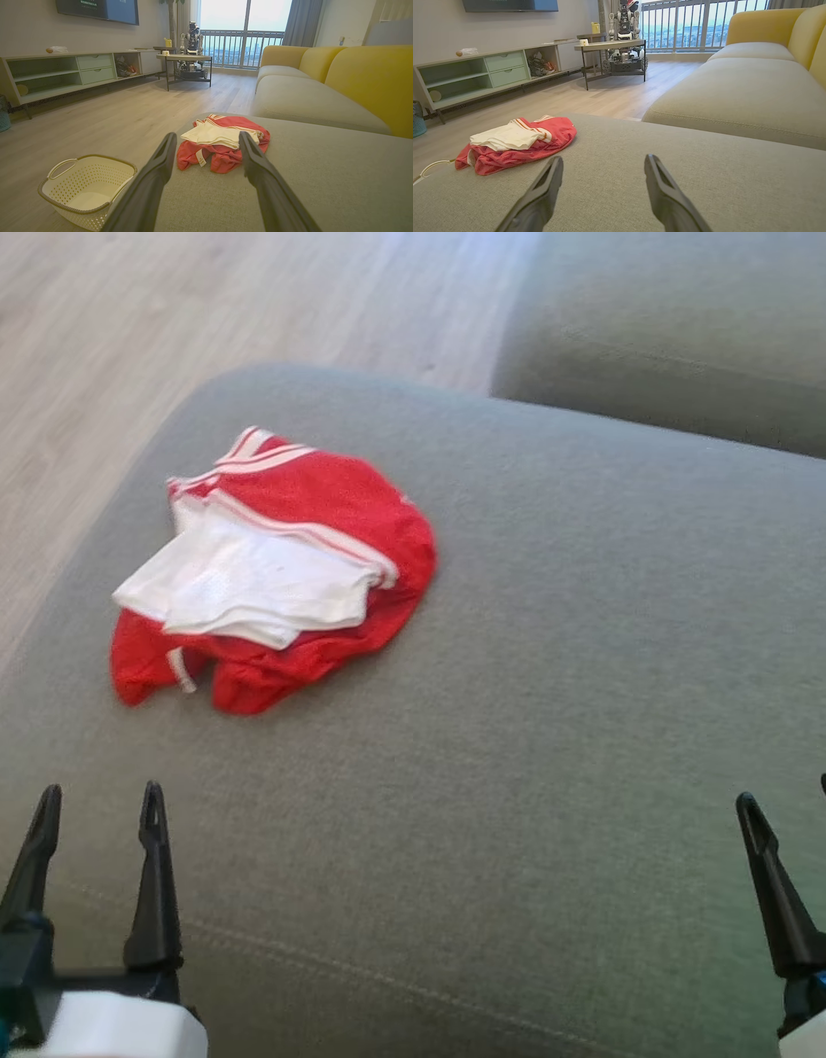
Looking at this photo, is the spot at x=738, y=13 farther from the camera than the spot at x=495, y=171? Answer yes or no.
yes

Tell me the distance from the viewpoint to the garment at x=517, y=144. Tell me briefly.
Roughly 36 centimetres from the viewpoint.

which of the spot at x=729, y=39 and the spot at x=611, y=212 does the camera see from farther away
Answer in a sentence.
The spot at x=729, y=39 lies farther out.

